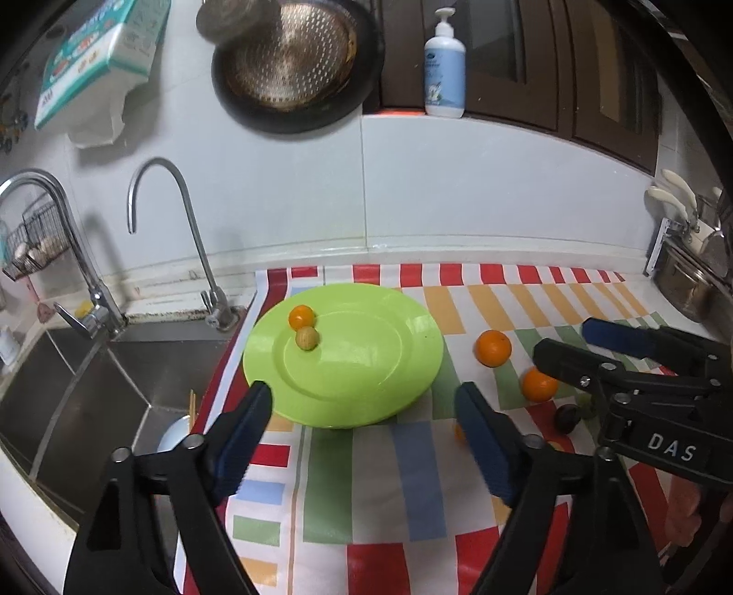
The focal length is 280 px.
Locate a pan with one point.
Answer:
[293, 60]

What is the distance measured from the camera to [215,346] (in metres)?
0.36

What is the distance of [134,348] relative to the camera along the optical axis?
0.37 metres

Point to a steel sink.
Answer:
[78, 394]

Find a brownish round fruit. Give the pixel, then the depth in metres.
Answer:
(307,339), 0.301 metres

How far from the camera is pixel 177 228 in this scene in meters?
0.39

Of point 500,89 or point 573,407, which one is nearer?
point 573,407

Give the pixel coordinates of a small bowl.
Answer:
(174, 435)

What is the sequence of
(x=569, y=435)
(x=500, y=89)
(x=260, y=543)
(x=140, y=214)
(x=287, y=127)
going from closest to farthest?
(x=260, y=543) → (x=569, y=435) → (x=287, y=127) → (x=500, y=89) → (x=140, y=214)

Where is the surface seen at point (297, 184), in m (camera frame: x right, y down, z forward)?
(-0.094, -0.180, 0.365)

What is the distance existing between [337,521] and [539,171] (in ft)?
1.71

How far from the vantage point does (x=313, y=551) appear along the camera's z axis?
0.15 m

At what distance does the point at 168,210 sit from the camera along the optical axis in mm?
364

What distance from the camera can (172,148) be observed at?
0.30 m

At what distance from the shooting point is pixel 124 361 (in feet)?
1.29

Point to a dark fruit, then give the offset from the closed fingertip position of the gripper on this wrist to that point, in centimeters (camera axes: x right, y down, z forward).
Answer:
(568,418), offset (19.1, 6.5, 6.5)

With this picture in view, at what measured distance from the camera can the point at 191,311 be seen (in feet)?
1.33

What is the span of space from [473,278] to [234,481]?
0.43 meters

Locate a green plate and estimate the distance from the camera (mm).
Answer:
(367,366), 291 mm

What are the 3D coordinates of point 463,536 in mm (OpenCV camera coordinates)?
(75, 168, 150)

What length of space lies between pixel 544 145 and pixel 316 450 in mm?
512

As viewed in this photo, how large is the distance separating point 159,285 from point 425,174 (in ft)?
1.65

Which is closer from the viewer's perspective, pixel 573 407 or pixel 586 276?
pixel 573 407
